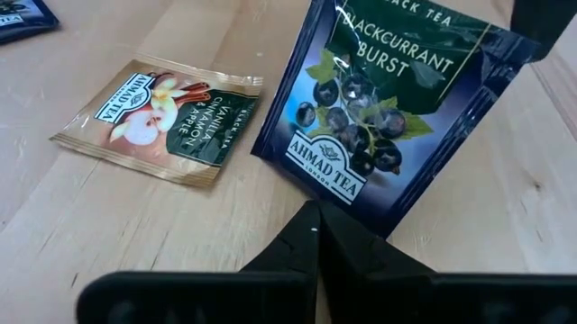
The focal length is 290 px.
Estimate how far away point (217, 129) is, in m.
0.120
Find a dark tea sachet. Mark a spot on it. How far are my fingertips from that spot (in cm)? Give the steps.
Where the fingertips would meet: at (318, 216), depth ≈ 11.0 cm
Dark tea sachet: at (403, 67), depth ≈ 8.5 cm
Ahead = object depth - fingertip depth = 8.5 - 11.0 = -2.5 cm
Right of the fingertips ≈ 2.3 cm
Down from the fingertips ≈ -4.7 cm
Distance = √(ahead² + right² + down²) = √((-2.5)² + 2.3² + (-4.7)²) = 5.8 cm
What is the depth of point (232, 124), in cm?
12.1
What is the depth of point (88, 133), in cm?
11.8
